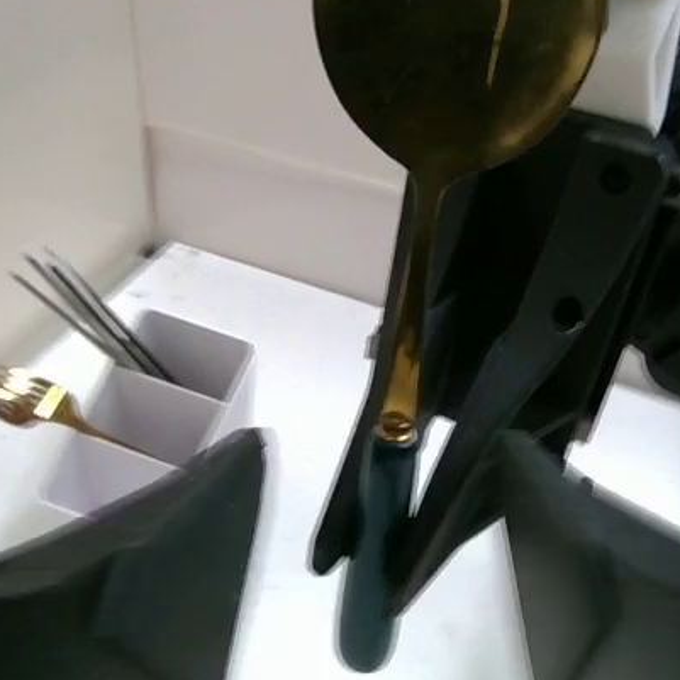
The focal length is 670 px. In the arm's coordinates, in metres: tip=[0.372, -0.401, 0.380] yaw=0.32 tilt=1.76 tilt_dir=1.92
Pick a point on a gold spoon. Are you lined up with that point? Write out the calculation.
Gold spoon: pixel (458, 55)
Spot straight below the gripper: (375, 443)
Error right in the image ≈ 0.004 m
Error up in the image ≈ 0.012 m
Image right, in the arm's axes = (cos(yaw), sin(yaw)) = (cos(0.32), sin(0.32)) = (0.949, 0.315)
Image up, in the arm's axes = (-sin(yaw), cos(yaw)) = (-0.315, 0.949)
Move = error right × image right + error up × image up = 0.004 × (0.949, 0.315) + 0.012 × (-0.315, 0.949) = (0.000, 0.013) m
Target = tip + move = (0.372, -0.401) + (0.000, 0.013) = (0.372, -0.388) m
Distance to move = √(0.000² + 0.013²) = 0.013 m
Lined up (within 0.02 m)? 0.013 < 0.02, so yes
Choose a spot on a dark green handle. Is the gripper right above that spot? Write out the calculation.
Dark green handle: pixel (368, 624)
Spot straight below the gripper: (375, 443)
Error right in the image ≈ 0.005 m
Error up in the image ≈ -0.017 m
Image right, in the arm's axes = (cos(yaw), sin(yaw)) = (cos(0.32), sin(0.32)) = (0.949, 0.315)
Image up, in the arm's axes = (-sin(yaw), cos(yaw)) = (-0.315, 0.949)
Move = error right × image right + error up × image up = 0.005 × (0.949, 0.315) + (-0.017) × (-0.315, 0.949) = (0.010, -0.015) m
Target = tip + move = (0.372, -0.401) + (0.010, -0.015) = (0.382, -0.416) m
Distance to move = √(0.010² + (-0.015)²) = 0.018 m
Lined up (within 0.02 m)? 0.018 < 0.02, so yes
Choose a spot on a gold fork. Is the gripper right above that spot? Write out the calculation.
Gold fork: pixel (14, 394)
Spot straight below the gripper: (375, 443)
Error right in the image ≈ -0.217 m
Error up in the image ≈ 0.212 m
Image right, in the arm's axes = (cos(yaw), sin(yaw)) = (cos(0.32), sin(0.32)) = (0.949, 0.315)
Image up, in the arm's axes = (-sin(yaw), cos(yaw)) = (-0.315, 0.949)
Move = error right × image right + error up × image up = -0.217 × (0.949, 0.315) + 0.212 × (-0.315, 0.949) = (-0.273, 0.133) m
Target = tip + move = (0.372, -0.401) + (-0.273, 0.133) = (0.099, -0.268) m
Distance to move = √((-0.273)² + 0.133²) = 0.304 m
Lined up (within 0.02 m)? 0.304 ≥ 0.02, so no
